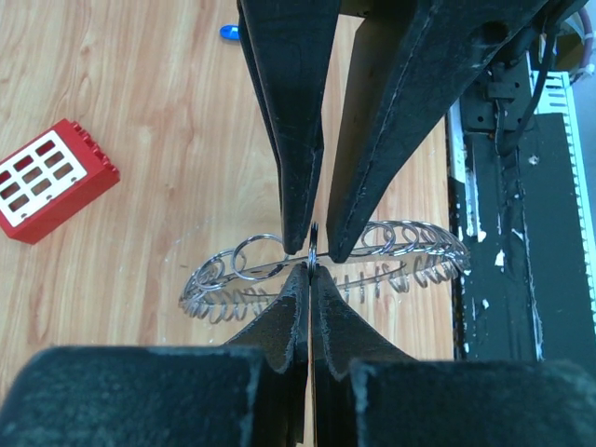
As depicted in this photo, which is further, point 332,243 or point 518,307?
point 518,307

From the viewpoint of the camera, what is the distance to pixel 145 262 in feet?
1.197

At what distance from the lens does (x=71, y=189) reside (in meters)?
0.349

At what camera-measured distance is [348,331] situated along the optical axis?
0.088 metres

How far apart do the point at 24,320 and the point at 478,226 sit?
0.413 metres

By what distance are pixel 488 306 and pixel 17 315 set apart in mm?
414

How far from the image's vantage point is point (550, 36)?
12.93 inches

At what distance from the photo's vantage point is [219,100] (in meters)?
0.404

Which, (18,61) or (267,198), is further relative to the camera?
(18,61)

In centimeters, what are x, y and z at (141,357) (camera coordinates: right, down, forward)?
(-1.3, 1.1, 3.4)

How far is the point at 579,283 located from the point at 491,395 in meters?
0.402

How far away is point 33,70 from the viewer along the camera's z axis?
0.415 metres

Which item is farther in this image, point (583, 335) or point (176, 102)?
point (176, 102)

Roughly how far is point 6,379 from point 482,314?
0.411 meters

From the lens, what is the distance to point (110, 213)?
37.7 centimetres

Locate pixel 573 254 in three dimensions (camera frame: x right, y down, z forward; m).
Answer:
(0.254, 0.029, 0.358)

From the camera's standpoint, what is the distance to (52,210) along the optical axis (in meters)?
0.350

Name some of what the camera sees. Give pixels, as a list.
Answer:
- blue-headed key (229,33)
- keyring (397,240)
- red window block (43,180)
